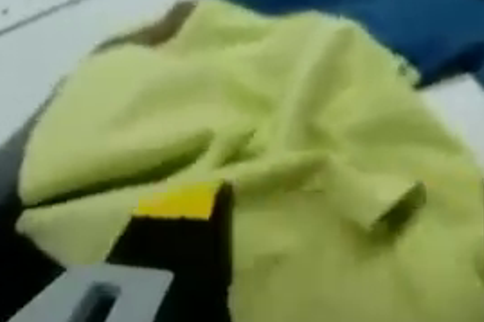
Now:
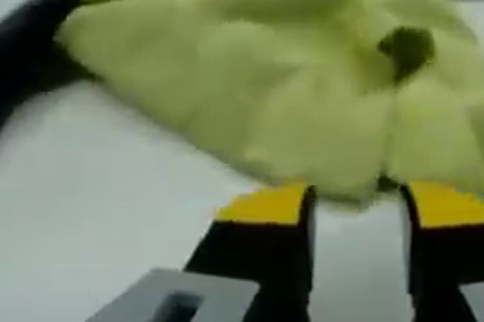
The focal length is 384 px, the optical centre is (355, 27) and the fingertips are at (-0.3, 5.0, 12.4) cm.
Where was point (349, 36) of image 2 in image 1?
[332, 206]
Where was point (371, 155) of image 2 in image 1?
out of view
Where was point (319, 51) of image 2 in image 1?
[300, 227]
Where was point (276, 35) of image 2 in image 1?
[251, 218]
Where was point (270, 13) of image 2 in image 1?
[239, 191]
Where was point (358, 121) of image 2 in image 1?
[363, 301]
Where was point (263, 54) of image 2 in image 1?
[242, 247]
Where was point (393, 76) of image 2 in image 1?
[386, 233]
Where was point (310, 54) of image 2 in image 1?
[292, 236]
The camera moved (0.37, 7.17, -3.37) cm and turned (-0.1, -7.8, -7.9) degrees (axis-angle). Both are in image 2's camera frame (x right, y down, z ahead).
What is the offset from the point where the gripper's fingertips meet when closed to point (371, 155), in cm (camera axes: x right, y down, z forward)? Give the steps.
In image 1: out of view, so can't triangulate
Depth ≈ 15.8 cm
Right of the camera ≈ 0.7 cm
Down from the camera ≈ 5.5 cm
From the fingertips = (right, down, depth) - fingertips = (0.7, 5.5, 15.8) - (-0.3, 5.0, 12.4) = (1.0, 0.5, 3.4) cm
Between the fingers? no
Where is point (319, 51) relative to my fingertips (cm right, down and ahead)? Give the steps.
In image 1: (300, 227)
Lens distortion: too large to triangulate
Depth ≈ 18.3 cm
Right of the camera = (x - centre x) × depth / focal length = (319 - 355) × 18.3 / 384 = -1.7 cm
Down from the camera = (y - centre y) × depth / focal length = (51 - 27) × 18.3 / 384 = 1.1 cm
From the fingertips = (right, down, depth) - fingertips = (-1.7, 1.1, 18.3) - (-0.3, 5.0, 12.4) = (-1.4, -3.9, 5.9) cm
Between the fingers? no
